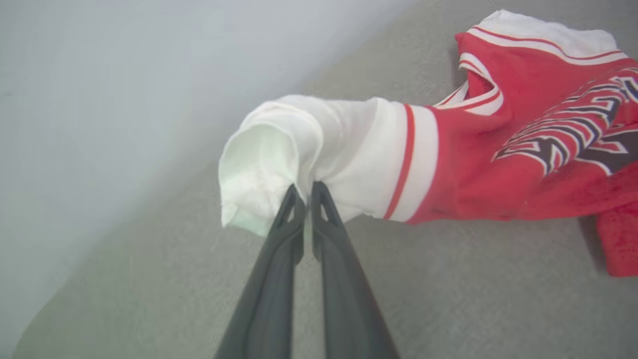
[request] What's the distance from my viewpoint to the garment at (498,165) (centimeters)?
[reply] 17.8 centimeters
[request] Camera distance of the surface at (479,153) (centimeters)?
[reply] 18.6 centimeters
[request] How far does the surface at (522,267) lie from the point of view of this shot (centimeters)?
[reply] 18.6 centimeters
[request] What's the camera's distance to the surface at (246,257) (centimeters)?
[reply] 25.2 centimeters
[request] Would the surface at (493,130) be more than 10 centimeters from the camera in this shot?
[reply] Yes
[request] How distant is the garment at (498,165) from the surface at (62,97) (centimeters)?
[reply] 53.5 centimeters
